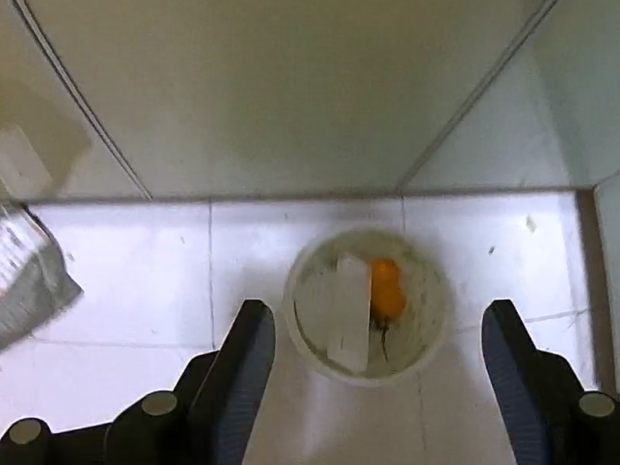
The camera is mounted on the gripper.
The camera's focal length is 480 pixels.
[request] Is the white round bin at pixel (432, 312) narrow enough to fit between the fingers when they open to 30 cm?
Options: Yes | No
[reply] Yes
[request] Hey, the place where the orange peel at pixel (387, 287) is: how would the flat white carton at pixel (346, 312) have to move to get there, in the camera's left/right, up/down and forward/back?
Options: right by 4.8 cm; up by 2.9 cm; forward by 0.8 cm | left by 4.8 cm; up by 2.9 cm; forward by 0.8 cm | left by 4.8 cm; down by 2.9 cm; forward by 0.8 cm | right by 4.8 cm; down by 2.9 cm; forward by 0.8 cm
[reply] right by 4.8 cm; up by 2.9 cm; forward by 0.8 cm
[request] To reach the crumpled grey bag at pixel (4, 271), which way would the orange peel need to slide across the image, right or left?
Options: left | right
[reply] left
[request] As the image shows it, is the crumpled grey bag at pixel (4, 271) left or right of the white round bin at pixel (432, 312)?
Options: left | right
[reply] left
